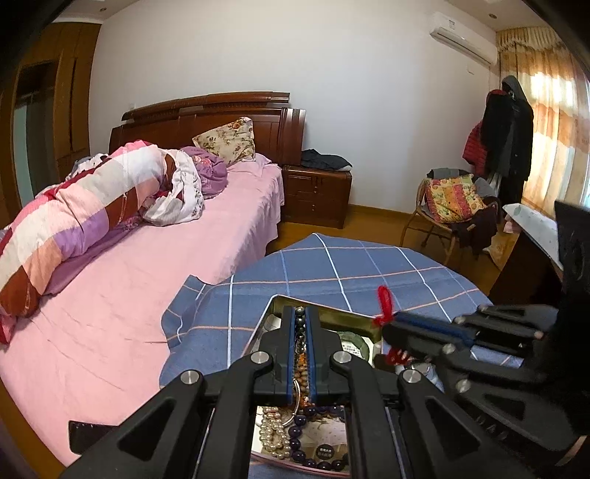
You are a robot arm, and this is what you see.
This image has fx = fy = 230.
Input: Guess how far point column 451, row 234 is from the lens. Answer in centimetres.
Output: approximately 115.1 cm
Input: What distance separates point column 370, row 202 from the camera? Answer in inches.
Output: approximately 84.6 in
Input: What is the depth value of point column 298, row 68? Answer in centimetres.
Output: approximately 145.6 cm
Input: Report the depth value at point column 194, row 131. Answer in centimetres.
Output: approximately 156.6 cm
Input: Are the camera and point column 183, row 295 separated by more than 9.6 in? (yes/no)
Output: yes
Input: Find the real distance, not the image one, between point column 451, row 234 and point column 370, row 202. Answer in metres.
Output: approximately 1.092 m
